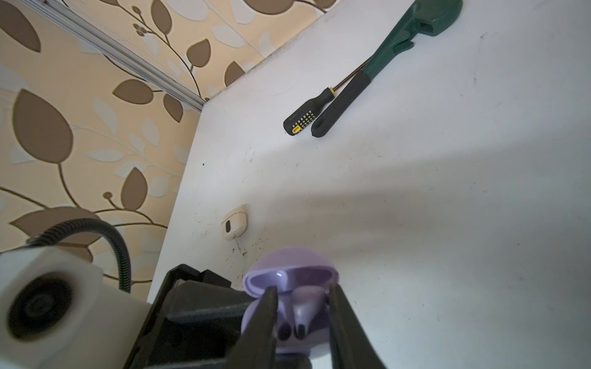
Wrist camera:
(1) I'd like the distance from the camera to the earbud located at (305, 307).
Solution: about 4 inches
